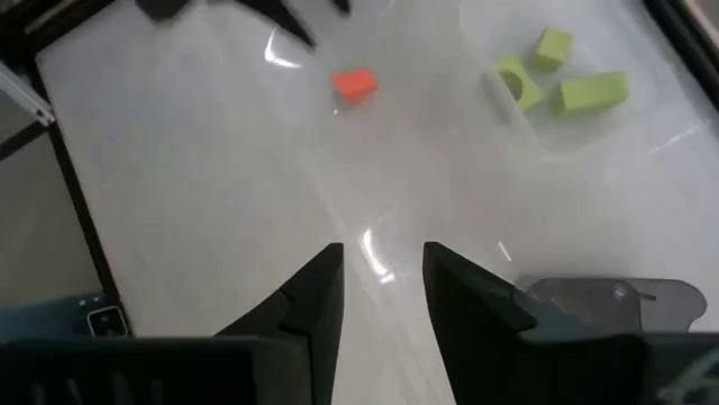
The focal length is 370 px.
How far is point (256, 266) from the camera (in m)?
0.455
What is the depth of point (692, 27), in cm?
36.9
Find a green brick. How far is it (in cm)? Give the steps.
Position in the image: (598, 91)
Opposite edges: (590, 77), (596, 109)
Size in the image = sqrt((596 - 590)^2 + (109 - 77)^2) = 33 px
Actual size: about 3.3 cm
Depth = focal length * actual size / size in the image = 370 * 3.3 / 33 = 37.0 cm
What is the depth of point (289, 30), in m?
0.260
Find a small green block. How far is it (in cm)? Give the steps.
Position in the image: (551, 56)
Opposite edges: (539, 44), (567, 57)
Size in the image = sqrt((567 - 539)^2 + (57 - 44)^2) = 31 px
Actual size: about 3.2 cm
Depth = focal length * actual size / size in the image = 370 * 3.2 / 31 = 38.2 cm
